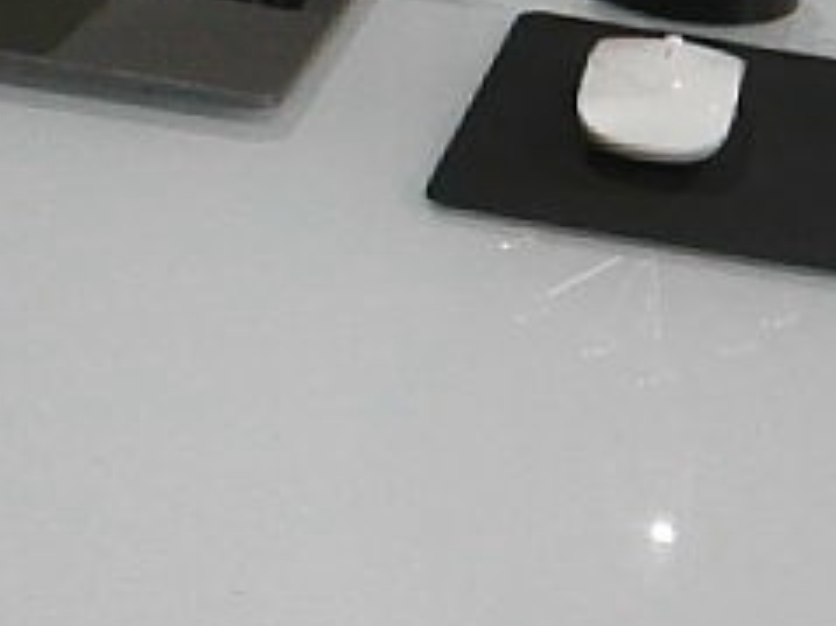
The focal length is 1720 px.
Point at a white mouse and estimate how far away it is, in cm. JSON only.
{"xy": [655, 99], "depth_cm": 62.3}
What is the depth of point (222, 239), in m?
0.539
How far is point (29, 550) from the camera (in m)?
0.397
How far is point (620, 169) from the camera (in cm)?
61.5
